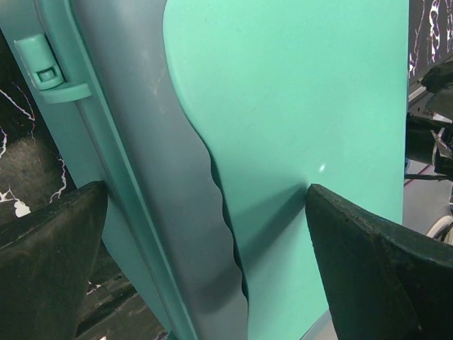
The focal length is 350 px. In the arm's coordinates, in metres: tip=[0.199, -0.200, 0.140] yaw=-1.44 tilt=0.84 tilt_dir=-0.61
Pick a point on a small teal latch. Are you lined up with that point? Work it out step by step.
Small teal latch: at (44, 72)
Where the gripper would land if it went straight down: (204, 189)
Gap right in the image ≈ -0.057 m
Gap up in the image ≈ 0.051 m
Image right, in the arm's axes = (cos(yaw), sin(yaw)) = (cos(-1.44), sin(-1.44)) = (0.130, -0.991)
Image up, in the arm's axes = (-sin(yaw), cos(yaw)) = (0.991, 0.130)
Move = gap right × image right + gap up × image up = -0.057 × (0.130, -0.991) + 0.051 × (0.991, 0.130) = (0.043, 0.063) m
Goal = tip + move = (0.199, -0.200) + (0.043, 0.063) = (0.242, -0.137) m
Length of the move = √(0.043² + 0.063²) = 0.076 m
Lined up (within 0.02 m)? 0.076 ≥ 0.02, so no
